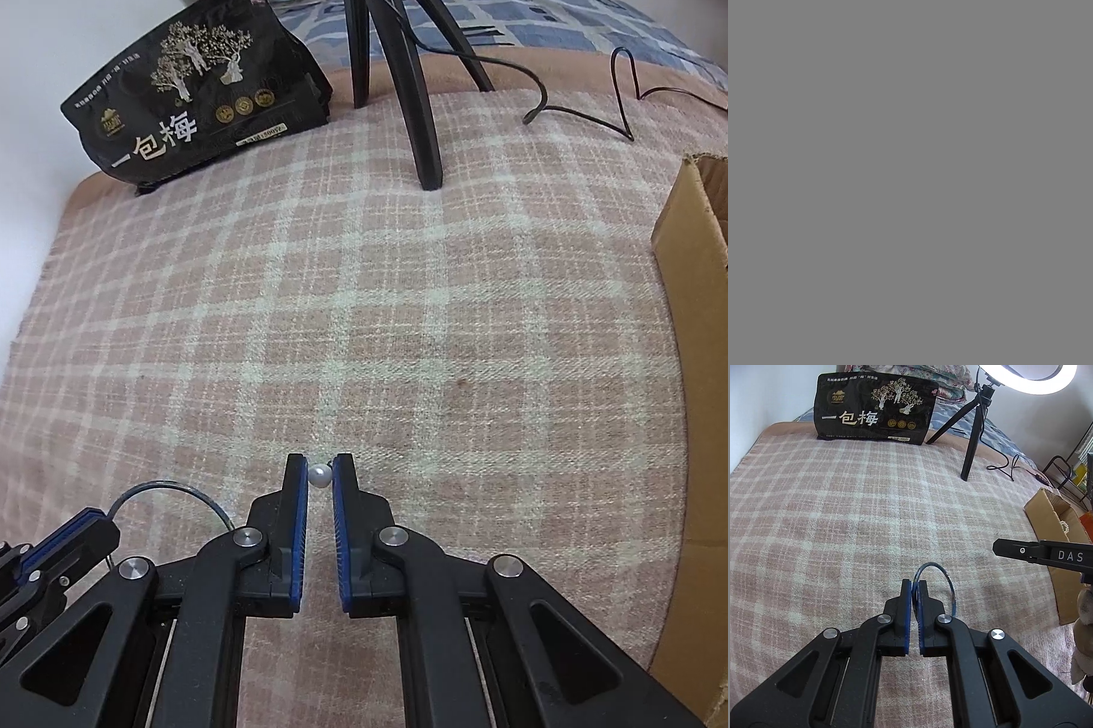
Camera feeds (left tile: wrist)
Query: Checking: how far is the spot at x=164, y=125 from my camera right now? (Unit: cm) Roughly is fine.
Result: 24 cm
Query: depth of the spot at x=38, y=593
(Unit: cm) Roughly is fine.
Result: 7 cm
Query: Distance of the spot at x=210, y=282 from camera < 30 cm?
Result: yes
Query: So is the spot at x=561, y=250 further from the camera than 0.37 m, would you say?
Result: no
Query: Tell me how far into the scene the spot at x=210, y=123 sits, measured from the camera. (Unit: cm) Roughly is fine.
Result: 25 cm
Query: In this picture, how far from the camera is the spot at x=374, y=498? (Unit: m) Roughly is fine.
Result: 0.10 m
